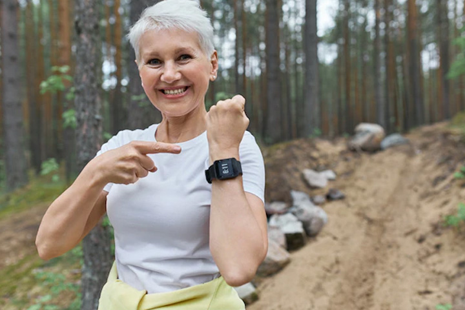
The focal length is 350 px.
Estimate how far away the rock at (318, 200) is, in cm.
705.5
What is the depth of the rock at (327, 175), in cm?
822.7
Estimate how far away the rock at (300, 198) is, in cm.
690.2
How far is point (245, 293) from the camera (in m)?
4.430
